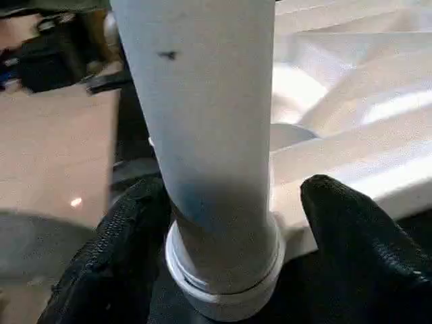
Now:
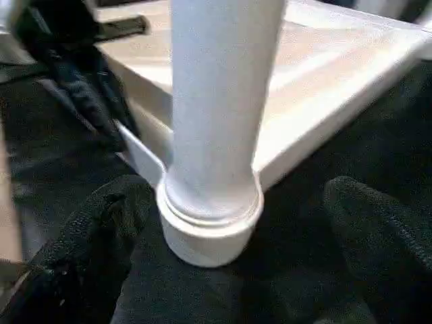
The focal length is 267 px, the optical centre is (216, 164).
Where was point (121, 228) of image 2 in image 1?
on the gripper
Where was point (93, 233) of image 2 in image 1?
on the gripper
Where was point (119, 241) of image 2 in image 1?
on the gripper
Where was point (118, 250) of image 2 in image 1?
on the gripper
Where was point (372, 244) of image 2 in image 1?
on the gripper
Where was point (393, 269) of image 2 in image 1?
on the gripper
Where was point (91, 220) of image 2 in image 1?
on the gripper
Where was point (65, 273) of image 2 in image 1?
on the gripper
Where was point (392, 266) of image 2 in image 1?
on the gripper
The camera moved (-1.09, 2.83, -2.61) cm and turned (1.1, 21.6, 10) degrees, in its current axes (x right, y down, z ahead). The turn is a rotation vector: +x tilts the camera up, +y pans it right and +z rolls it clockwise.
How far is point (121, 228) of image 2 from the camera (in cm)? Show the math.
Match in image 1: it moves with the camera, so can't triangulate
Depth by eye ≈ 7.8 cm
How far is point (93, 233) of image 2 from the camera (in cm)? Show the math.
Match in image 1: it moves with the camera, so can't triangulate
Depth by eye ≈ 6.6 cm
